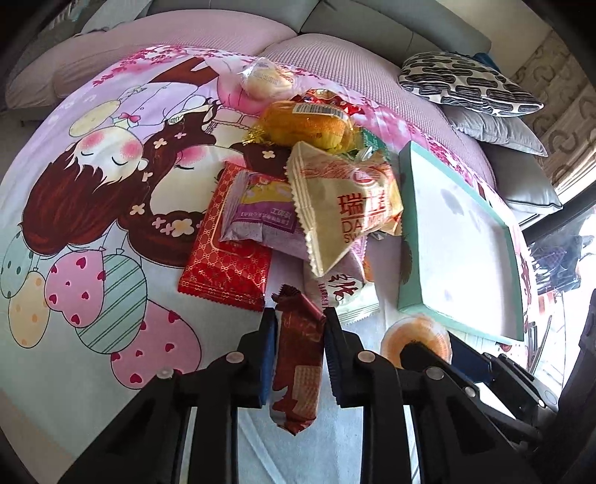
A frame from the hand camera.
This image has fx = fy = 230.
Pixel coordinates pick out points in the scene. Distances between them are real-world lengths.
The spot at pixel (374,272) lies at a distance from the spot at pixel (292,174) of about 4.8 inches.
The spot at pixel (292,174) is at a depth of 4.1 inches.
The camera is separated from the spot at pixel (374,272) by 7.4 inches.
